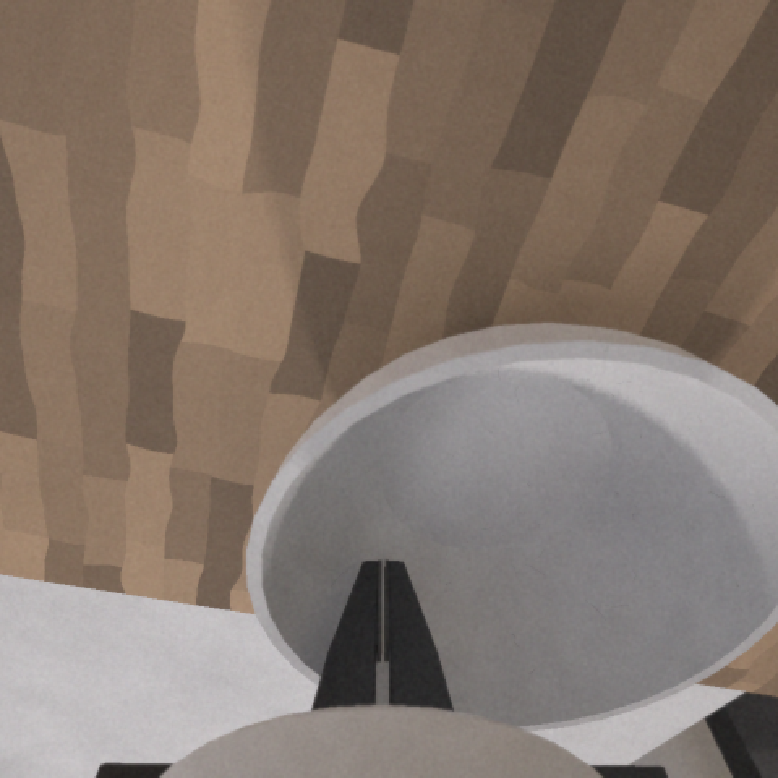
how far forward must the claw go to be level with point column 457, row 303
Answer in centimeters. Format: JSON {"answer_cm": 1.6}
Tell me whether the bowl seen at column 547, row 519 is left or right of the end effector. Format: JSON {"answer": "right"}
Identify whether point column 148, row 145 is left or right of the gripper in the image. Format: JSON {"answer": "left"}
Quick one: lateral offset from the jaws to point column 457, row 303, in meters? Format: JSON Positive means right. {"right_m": 0.017}
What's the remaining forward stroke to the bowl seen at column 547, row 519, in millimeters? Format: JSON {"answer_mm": 15}
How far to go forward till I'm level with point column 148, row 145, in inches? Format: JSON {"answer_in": 0.6}
